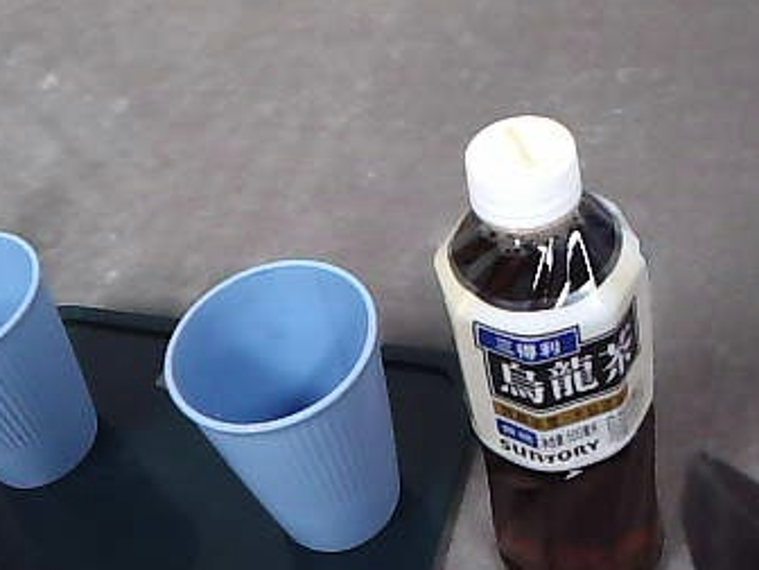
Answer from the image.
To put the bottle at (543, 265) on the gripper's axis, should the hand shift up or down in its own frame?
down

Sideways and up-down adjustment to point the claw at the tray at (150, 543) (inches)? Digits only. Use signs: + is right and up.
(-3.2, -8.5)

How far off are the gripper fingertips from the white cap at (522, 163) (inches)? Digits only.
6.7

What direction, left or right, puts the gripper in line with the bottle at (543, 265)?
right

